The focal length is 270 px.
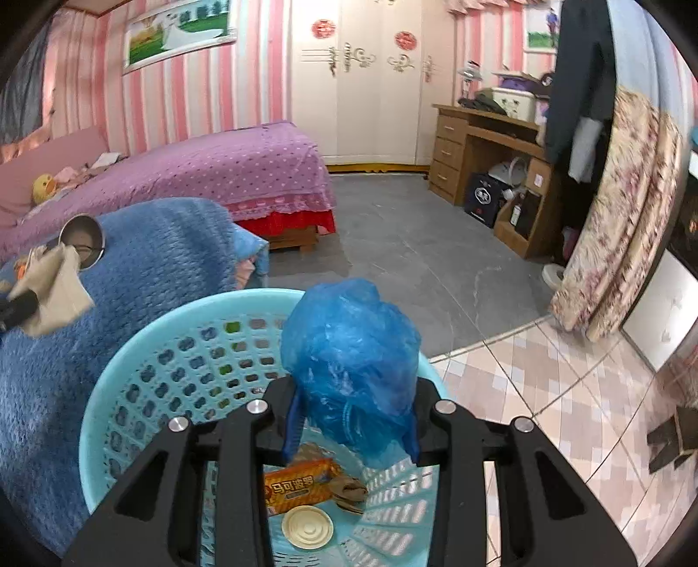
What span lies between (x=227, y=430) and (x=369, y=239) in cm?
131.5

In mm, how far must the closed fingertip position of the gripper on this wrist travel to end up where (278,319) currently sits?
111

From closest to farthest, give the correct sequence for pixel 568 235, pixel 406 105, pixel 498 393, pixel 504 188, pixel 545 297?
pixel 498 393 < pixel 545 297 < pixel 568 235 < pixel 504 188 < pixel 406 105

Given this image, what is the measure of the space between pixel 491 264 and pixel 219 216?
1205mm

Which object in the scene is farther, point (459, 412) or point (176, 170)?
point (176, 170)

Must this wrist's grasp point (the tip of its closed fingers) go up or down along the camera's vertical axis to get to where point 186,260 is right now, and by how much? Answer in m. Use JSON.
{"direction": "up", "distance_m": 0.072}

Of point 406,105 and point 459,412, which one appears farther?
point 406,105

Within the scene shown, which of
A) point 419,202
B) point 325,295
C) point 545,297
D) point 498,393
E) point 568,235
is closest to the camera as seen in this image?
point 325,295

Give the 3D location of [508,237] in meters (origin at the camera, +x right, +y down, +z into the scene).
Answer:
(0.922, -0.284, 1.357)

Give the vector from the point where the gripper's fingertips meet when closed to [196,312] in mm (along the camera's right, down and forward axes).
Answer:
(-128, -15, 66)

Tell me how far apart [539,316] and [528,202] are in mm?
659

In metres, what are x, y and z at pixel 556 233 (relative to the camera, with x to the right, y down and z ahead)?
(1.166, -0.300, 1.171)

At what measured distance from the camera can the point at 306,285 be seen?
1027 millimetres

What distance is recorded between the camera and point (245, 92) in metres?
2.072

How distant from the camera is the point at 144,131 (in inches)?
74.56

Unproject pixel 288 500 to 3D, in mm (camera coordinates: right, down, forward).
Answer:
(-74, 259, 241)

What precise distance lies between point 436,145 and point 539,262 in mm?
1202

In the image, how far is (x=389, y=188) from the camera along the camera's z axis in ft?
6.631

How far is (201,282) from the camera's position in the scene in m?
0.335

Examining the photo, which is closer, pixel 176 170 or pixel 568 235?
pixel 176 170

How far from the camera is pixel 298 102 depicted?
1832mm

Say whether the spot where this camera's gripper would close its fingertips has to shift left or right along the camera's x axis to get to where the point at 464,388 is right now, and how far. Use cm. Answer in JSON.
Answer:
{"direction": "right", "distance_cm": 32.8}

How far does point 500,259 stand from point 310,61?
2.076 m

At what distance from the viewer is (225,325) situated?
214 mm

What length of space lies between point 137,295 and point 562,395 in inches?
41.49

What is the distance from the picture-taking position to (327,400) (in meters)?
0.079

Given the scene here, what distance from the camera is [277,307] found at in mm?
216
